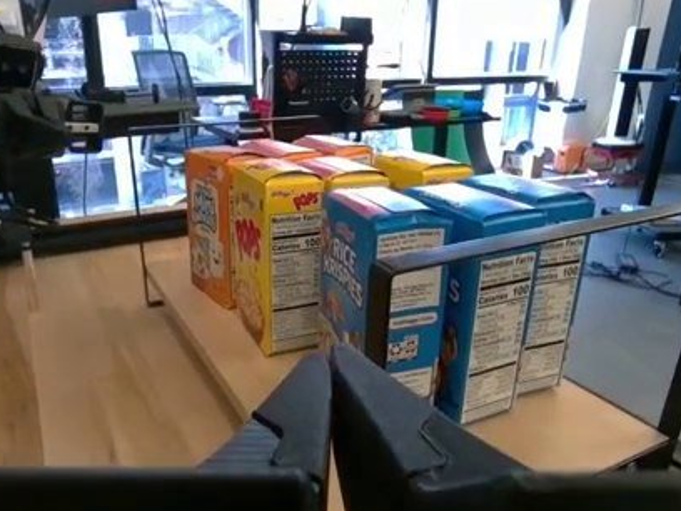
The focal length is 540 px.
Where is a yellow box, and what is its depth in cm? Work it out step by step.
Position in the image: (276, 187)
Edge pixels: (272, 353), (279, 161)
Span in pixels = sqrt((279 - 272)^2 + (353 - 161)^2) = 192 px
Actual span: about 13.0 cm
Depth = focal length * actual span / span in pixels = 540 * 13.0 / 192 = 36.6 cm
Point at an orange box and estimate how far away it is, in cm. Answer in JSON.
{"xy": [209, 162], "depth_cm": 42.4}
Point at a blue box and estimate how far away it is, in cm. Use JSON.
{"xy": [379, 224], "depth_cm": 26.0}
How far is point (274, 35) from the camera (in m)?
2.365
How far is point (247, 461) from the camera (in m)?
0.061
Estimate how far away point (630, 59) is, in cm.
411.5
